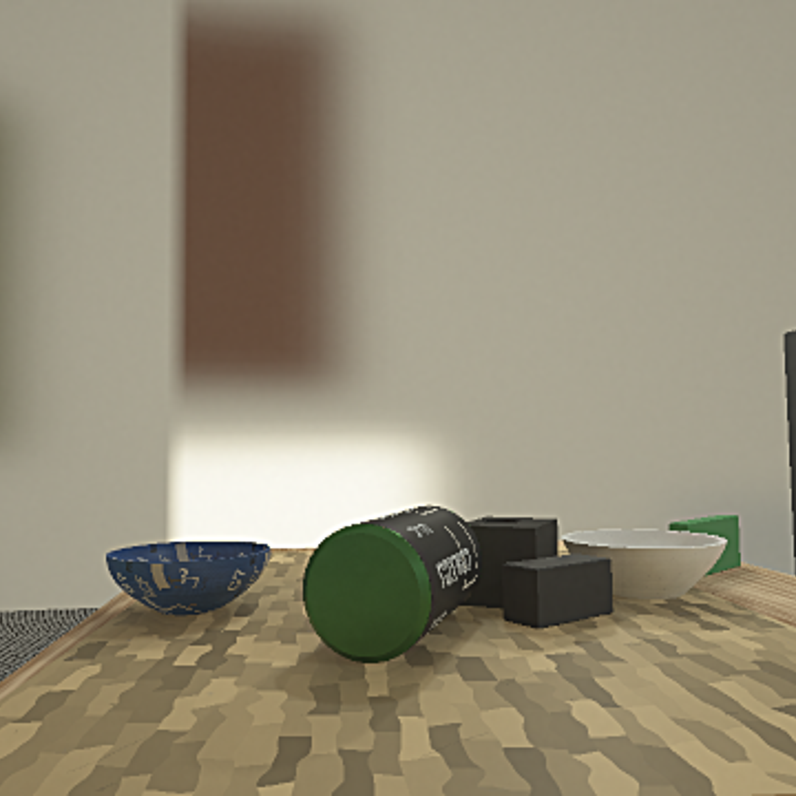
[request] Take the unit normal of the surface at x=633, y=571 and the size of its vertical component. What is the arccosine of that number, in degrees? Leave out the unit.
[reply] 52
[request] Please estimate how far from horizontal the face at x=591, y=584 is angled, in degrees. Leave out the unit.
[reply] 90
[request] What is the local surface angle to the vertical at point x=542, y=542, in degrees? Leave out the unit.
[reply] 0
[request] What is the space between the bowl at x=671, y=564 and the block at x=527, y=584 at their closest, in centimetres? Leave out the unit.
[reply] 1.8
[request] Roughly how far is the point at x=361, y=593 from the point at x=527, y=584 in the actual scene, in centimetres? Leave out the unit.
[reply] 11.5
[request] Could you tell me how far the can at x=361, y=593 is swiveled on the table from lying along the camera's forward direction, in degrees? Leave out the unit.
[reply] 18
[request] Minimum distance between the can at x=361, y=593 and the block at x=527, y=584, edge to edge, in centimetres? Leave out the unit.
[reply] 1.4
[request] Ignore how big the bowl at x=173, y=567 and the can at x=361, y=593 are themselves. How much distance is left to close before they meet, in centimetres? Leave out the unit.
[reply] 6.9
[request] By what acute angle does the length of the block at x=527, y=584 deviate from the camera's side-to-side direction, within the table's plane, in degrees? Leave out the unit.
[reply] 36
